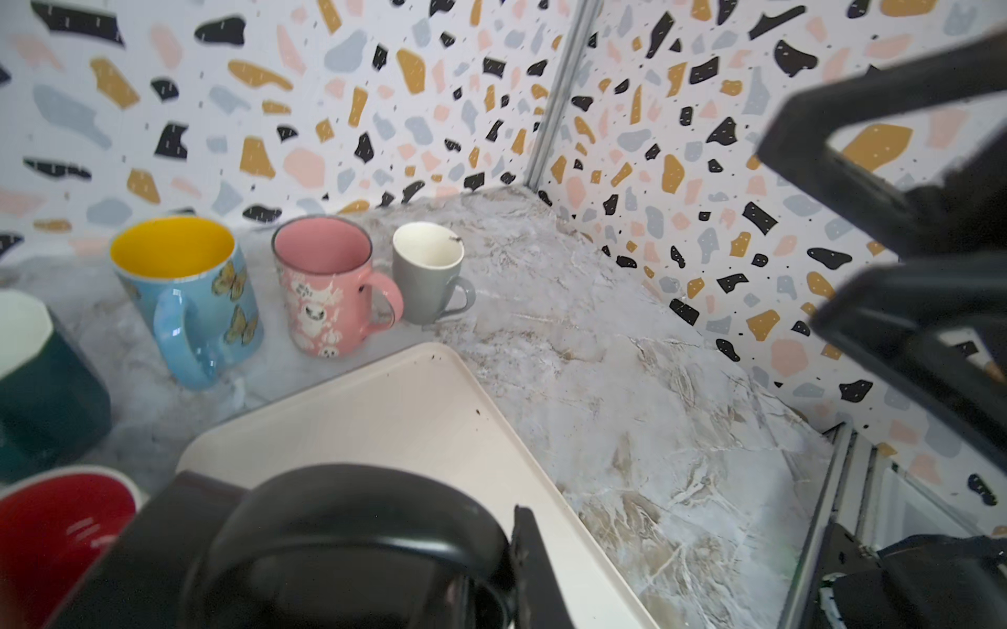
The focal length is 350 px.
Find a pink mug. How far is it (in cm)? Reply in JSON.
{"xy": [323, 250], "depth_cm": 37.1}
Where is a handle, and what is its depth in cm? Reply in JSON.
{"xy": [186, 352], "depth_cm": 27.1}
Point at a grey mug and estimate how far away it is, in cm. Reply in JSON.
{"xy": [428, 250], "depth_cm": 43.2}
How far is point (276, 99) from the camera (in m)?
0.44
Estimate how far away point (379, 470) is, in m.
0.07
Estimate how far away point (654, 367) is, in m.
0.53
